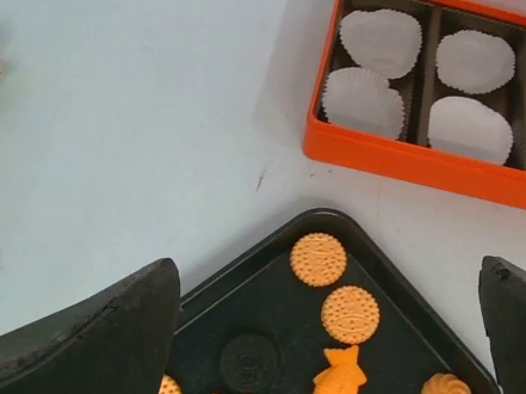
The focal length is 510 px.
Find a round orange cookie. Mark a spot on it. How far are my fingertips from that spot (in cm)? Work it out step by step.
Where the fingertips would meet: pixel (328, 270), depth ~ 14.9 cm
Round orange cookie: pixel (351, 314), depth ~ 43.0 cm
Ahead = object depth - fingertip depth = 43.0 - 14.9 = 28.1 cm
Right of the fingertips ~ 1.6 cm
Down from the fingertips ~ 7.0 cm
Distance = sqrt(ahead**2 + right**2 + down**2) = sqrt(28.1**2 + 1.6**2 + 7.0**2) = 29.0 cm
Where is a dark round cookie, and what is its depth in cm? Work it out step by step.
Position in the image: (248, 359)
Edge pixels: (221, 376), (275, 350)
Span in pixels = sqrt((275 - 221)**2 + (376 - 350)**2) = 60 px
True span ~ 4.5 cm
Distance = focal length * true span / span in pixels = 510 * 4.5 / 60 = 38.2 cm
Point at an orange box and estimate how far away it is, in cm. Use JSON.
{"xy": [512, 184], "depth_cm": 47.4}
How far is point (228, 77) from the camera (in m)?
0.523
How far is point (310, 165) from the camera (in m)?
0.495
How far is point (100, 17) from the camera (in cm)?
52.9
